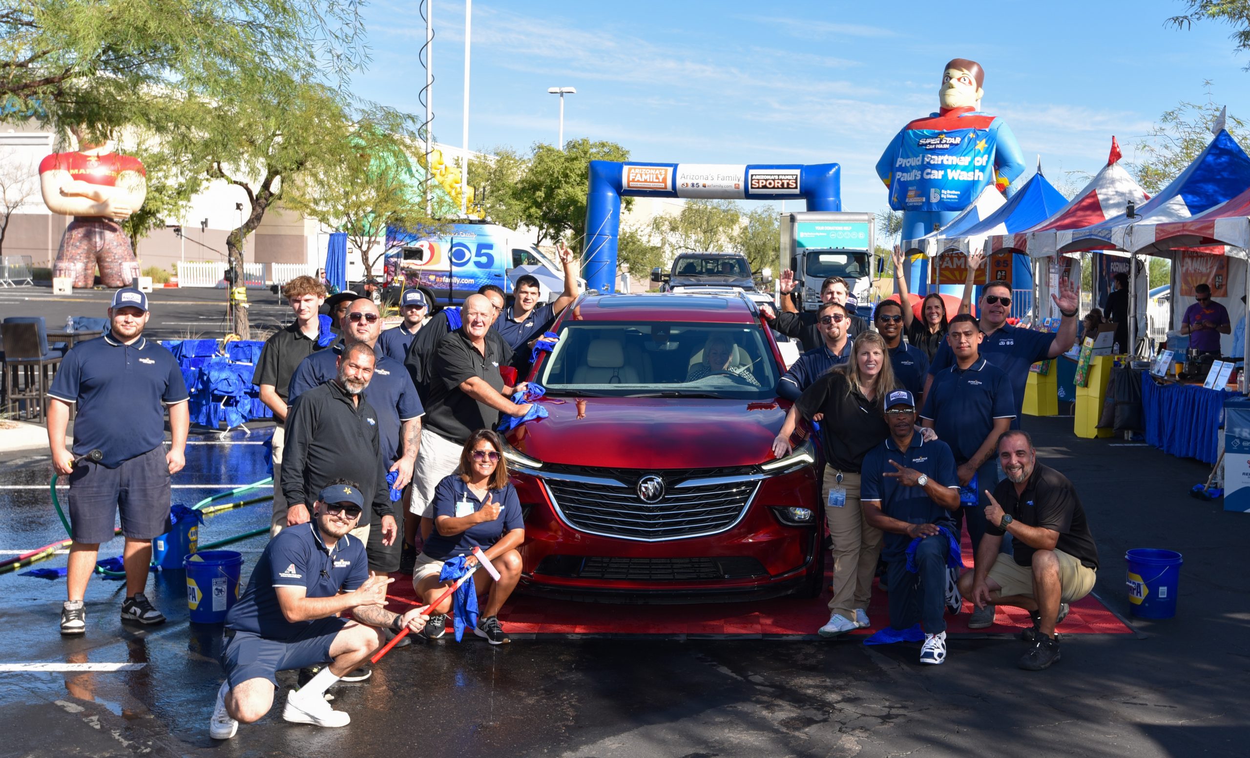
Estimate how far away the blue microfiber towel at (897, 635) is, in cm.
594.5
